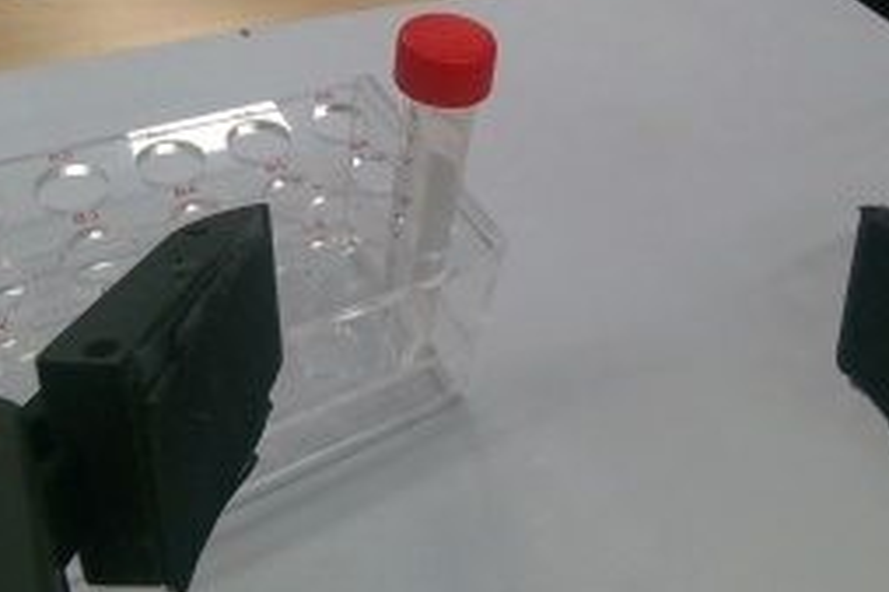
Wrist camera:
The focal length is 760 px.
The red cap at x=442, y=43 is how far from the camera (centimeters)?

about 15.6 cm

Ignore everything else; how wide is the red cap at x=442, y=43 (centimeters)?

about 2.0 cm

